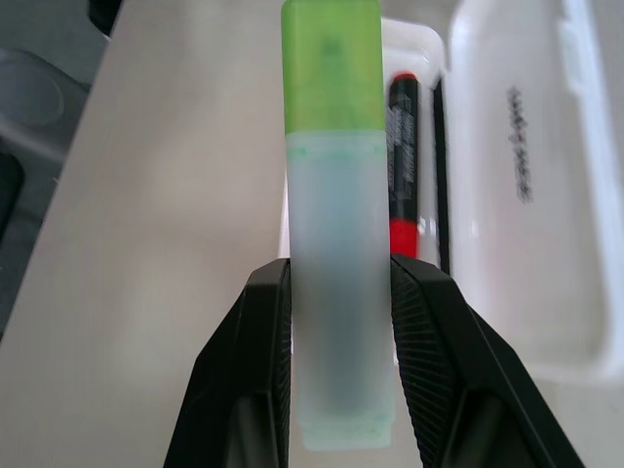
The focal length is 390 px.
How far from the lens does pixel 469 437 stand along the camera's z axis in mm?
60

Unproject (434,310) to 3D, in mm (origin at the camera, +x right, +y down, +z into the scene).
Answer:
(22, 13, 67)

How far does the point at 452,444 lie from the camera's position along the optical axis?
0.202 ft

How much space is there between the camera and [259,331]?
0.215ft

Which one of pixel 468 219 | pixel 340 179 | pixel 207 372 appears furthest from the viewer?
pixel 468 219

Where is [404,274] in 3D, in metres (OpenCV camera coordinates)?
(0.021, 0.009, 0.083)

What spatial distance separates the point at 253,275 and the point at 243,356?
25mm

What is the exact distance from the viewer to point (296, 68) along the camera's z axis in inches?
3.57

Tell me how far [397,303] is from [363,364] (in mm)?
17

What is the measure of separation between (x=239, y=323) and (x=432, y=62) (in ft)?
0.771

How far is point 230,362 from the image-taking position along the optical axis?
62 millimetres

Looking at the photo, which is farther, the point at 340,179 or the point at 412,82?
the point at 412,82

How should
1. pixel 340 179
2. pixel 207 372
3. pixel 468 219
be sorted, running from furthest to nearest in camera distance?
pixel 468 219
pixel 340 179
pixel 207 372

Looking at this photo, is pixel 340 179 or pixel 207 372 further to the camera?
pixel 340 179

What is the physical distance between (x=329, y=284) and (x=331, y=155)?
0.030 meters

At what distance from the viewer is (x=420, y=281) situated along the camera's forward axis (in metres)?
0.075

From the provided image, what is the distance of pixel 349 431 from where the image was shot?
95 millimetres

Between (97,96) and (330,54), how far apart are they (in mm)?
172

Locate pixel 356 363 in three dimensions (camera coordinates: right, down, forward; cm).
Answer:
(1.2, 3.1, 9.1)

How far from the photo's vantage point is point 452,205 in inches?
8.44

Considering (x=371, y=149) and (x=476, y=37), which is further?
(x=476, y=37)

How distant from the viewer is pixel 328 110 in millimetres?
90
